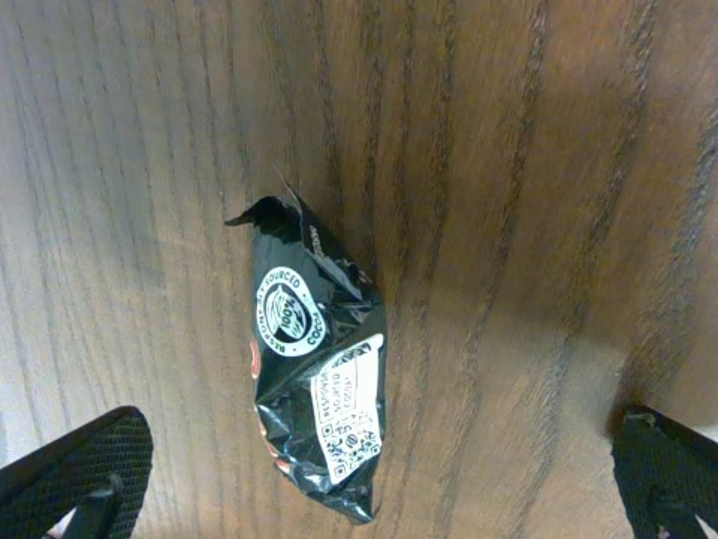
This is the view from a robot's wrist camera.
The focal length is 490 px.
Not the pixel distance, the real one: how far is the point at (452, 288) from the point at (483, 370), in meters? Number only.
0.020
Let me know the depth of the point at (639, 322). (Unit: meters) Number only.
0.082
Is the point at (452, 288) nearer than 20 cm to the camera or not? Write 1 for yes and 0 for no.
1
